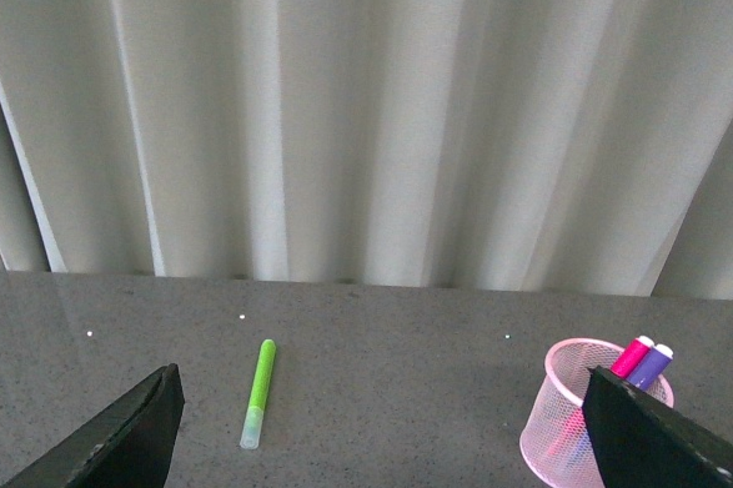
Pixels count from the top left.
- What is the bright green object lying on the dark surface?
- A marker pen
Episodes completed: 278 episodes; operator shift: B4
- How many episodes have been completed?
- 278 episodes
- With respect to the gripper, is the cup at (565, 427) located on the left or on the right?
- It's right for the cup at (565, 427).
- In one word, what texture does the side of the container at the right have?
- Mesh
- Robot, how far are your fingertips from the pink pen at (629, 356)? Give it in centimetres.
- Something like 32 centimeters.
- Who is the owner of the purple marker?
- The photo cannot show this
- Wrist camera view: which way, up or down, to aim the gripper at the cup at (565, 427)?
- Down, as the camera sees it.
